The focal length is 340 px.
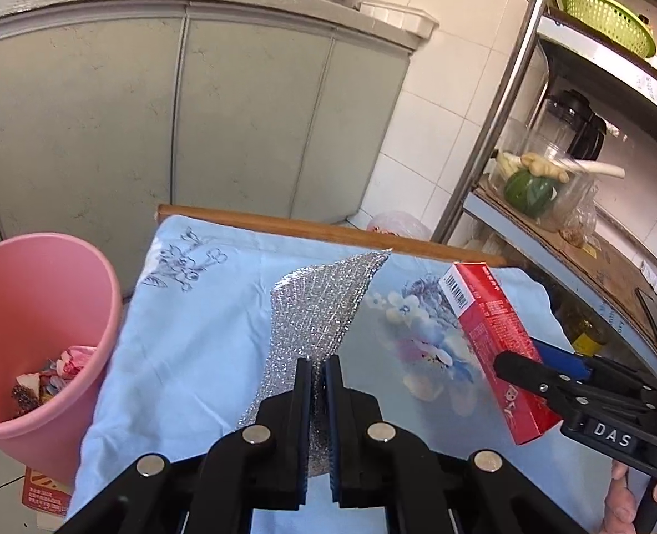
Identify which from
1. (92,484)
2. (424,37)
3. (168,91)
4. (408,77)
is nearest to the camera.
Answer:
(92,484)

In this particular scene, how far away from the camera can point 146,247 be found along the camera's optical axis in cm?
73.4

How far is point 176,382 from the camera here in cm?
21.6

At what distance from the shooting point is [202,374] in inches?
9.01

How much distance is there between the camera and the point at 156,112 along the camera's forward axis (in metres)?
0.557

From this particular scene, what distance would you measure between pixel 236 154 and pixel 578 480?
0.867m

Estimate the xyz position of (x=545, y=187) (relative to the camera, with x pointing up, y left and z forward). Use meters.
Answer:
(0.152, -0.406, 0.537)

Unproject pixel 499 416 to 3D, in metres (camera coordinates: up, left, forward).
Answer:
(-0.136, -0.159, 0.267)

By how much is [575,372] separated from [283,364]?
202mm

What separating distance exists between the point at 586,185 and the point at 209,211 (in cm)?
69.3

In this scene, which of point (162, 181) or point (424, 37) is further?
point (424, 37)

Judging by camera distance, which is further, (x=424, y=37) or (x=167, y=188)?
(x=424, y=37)

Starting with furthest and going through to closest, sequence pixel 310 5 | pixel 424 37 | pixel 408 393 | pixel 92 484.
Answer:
pixel 424 37 → pixel 310 5 → pixel 408 393 → pixel 92 484

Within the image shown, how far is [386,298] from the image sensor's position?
35.1cm

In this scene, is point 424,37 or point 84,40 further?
point 424,37

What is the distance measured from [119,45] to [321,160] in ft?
2.259

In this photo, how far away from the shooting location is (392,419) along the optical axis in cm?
24.3

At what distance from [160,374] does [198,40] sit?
23.89 inches

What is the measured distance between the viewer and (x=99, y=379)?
7.86 inches

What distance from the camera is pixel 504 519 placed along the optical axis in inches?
1.73

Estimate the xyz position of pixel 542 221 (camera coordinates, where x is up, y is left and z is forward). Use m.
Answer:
(0.094, -0.421, 0.575)

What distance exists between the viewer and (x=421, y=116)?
104.7cm

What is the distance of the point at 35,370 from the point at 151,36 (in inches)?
22.28
